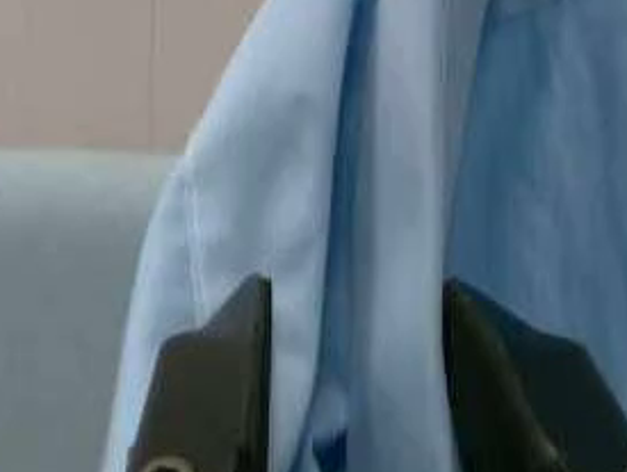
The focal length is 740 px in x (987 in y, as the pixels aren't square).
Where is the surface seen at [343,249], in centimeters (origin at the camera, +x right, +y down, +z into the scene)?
(0.6, 0.2, 15.2)

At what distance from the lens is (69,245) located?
0.452m

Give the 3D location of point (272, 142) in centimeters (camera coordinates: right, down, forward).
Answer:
(-0.8, -1.4, 15.1)

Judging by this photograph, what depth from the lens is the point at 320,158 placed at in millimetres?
150

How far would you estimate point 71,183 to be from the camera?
0.460m

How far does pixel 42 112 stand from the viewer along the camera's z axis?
0.562 meters

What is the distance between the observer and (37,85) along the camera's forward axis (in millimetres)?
561

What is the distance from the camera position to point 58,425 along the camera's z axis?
1.469ft

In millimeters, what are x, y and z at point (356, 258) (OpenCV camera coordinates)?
(8, 4, 150)

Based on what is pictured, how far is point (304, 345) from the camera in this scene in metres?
0.144

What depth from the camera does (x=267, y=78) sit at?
152 mm

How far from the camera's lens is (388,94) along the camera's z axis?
0.149m
